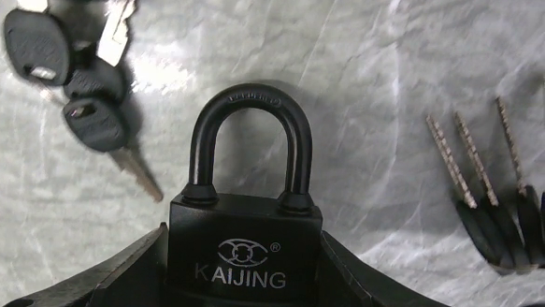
Q1. With respect to the gripper, is the key near x=38, y=47 located on the left or on the right?
A1. Left

Q2. Can you confirm the jaws are lined up with the shackle near x=261, y=96 to within 2 centimetres?
A2. No

Q3. Hey, is the padlock near x=240, y=282 within 6.5 centimetres of your fingertips right now?
A3. Yes

